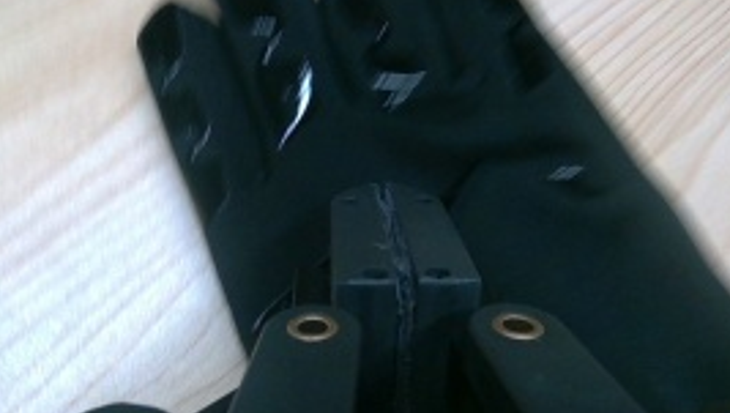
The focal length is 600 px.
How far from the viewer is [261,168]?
118 millimetres

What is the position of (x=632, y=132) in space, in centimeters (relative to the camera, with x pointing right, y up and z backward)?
(6.7, 1.8, -15.2)

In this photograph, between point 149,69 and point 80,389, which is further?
point 149,69

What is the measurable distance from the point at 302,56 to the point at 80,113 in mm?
54

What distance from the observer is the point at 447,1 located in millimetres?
157

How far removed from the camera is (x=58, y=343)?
11.4 cm

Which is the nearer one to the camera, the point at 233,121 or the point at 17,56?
the point at 233,121

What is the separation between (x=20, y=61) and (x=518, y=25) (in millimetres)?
123

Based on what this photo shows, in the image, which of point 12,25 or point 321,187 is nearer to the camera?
point 321,187

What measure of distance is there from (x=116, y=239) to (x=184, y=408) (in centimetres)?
4.0

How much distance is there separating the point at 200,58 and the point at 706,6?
0.141 metres

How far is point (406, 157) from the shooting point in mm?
128

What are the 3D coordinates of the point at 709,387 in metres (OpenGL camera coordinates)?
(0.064, -0.033, -0.110)

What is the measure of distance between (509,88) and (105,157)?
0.095 metres

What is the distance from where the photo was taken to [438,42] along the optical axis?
14.8 cm

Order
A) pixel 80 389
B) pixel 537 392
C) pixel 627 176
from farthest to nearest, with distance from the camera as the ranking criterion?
pixel 627 176, pixel 80 389, pixel 537 392

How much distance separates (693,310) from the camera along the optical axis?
118mm

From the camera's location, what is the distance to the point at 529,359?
7.0 centimetres

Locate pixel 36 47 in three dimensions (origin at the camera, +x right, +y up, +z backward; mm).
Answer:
(-80, 39, -144)

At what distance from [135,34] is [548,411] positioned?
0.134 m

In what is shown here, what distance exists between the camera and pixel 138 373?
0.114 metres

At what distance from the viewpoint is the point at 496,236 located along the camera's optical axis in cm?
12.4

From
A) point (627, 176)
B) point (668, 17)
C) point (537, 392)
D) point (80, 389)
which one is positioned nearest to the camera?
point (537, 392)
